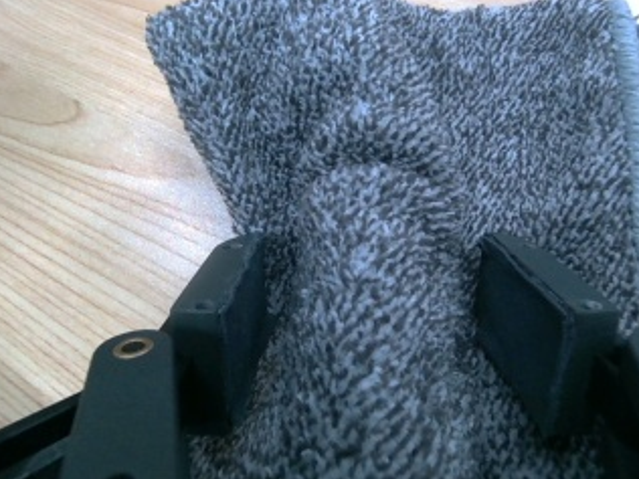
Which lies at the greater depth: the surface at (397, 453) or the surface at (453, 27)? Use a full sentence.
In this photo, of the surface at (397, 453) and the surface at (453, 27), the more distant one is the surface at (453, 27).
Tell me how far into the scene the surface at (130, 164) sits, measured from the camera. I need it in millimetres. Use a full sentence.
The z-distance from the camera to the surface at (130, 164) is 140mm.
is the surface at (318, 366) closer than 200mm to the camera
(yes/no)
yes
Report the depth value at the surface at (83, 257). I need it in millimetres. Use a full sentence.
The surface at (83, 257) is at a depth of 129mm.
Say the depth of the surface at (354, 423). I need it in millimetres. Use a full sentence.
By my estimate, the surface at (354, 423) is 68mm from the camera.
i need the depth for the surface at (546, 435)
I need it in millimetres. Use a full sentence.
In camera coordinates, the surface at (546, 435) has a depth of 70mm.
